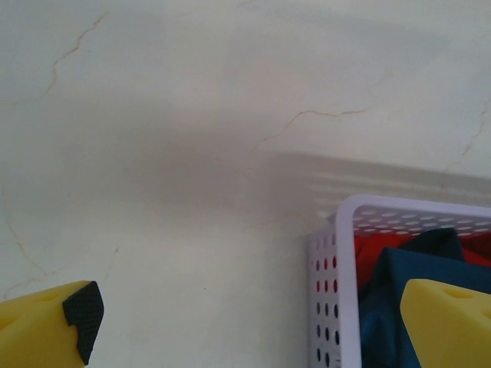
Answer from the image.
Which side should I shove the cloth at column 432, row 256 from, left or right, so it slides out of the frame across the more distant side edge? right
For a person standing where the camera is and facing the same way, which hand, right or left, is nearer to the cloth at column 432, row 256? right
